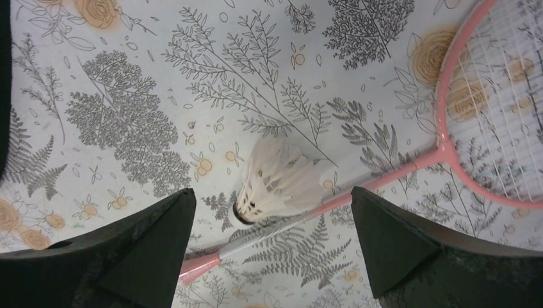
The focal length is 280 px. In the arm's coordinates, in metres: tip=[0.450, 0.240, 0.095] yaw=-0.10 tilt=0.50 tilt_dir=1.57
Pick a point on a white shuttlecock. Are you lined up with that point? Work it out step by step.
White shuttlecock: at (272, 167)
Where the gripper would land: (279, 140)
Error right in the picture ≈ -0.006 m
Error up in the picture ≈ -0.019 m
Picture right, in the arm's axes = (cos(yaw), sin(yaw)) = (cos(-0.10), sin(-0.10)) = (0.995, -0.100)
Picture up, in the arm's axes = (-sin(yaw), cos(yaw)) = (0.100, 0.995)
Move = error right × picture right + error up × picture up = -0.006 × (0.995, -0.100) + (-0.019) × (0.100, 0.995) = (-0.008, -0.018) m
Goal = tip + move = (0.450, 0.240) + (-0.008, -0.018) = (0.442, 0.222) m
Length of the move = √((-0.008)² + (-0.018)²) = 0.01970 m
Lined up (within 0.02 m)? 0.01970 < 0.02, so yes
